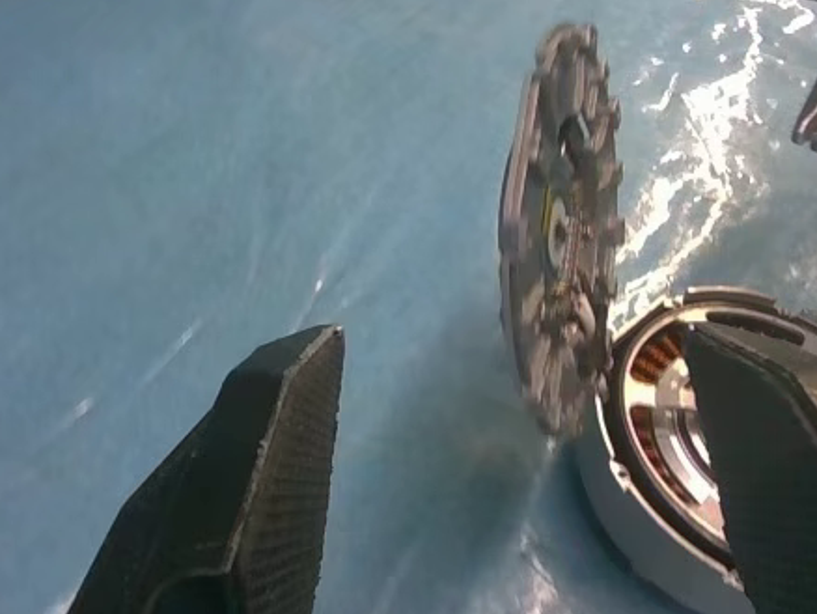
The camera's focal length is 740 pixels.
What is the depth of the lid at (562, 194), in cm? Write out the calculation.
True size ≈ 8.9 cm
Edge pixels: (562, 27), (562, 435)
Apparent size = 435 − 27 = 408 px
Depth = focal length × true size / apparent size = 740 × 8.9 / 408 = 16.1 cm
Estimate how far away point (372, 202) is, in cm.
28.3
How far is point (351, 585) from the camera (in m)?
0.185
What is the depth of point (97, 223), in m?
0.259
